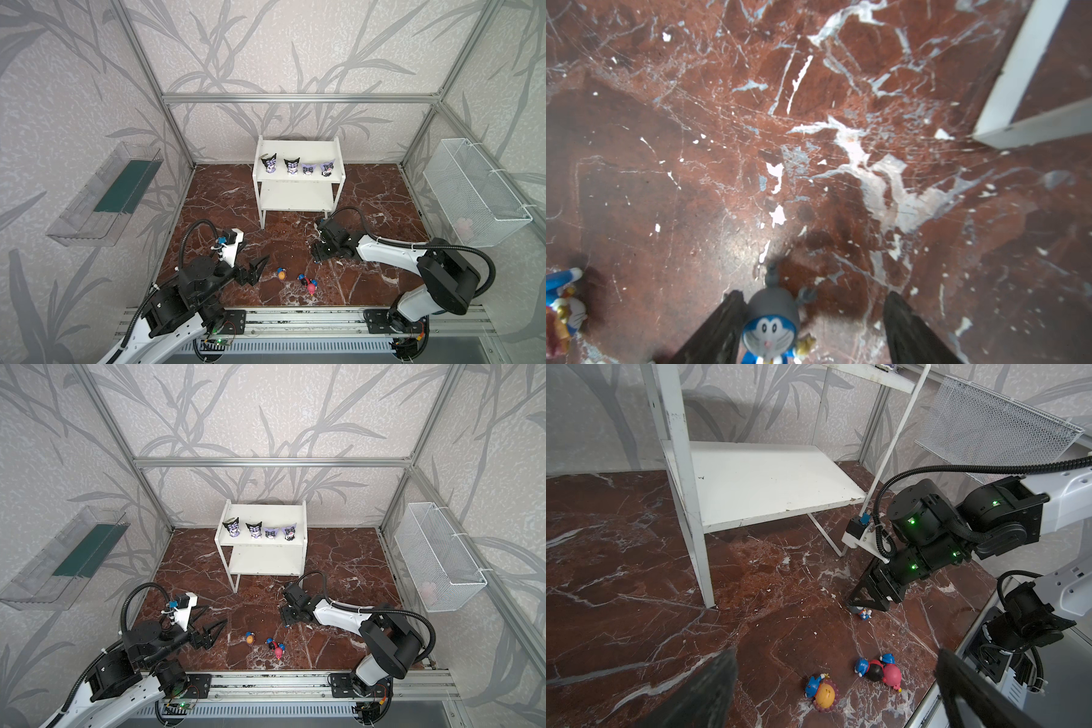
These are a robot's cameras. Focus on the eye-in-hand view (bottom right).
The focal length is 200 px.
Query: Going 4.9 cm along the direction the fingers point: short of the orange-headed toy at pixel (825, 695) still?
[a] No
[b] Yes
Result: [b] Yes
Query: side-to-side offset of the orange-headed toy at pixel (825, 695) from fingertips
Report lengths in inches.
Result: Left: 0.5 in
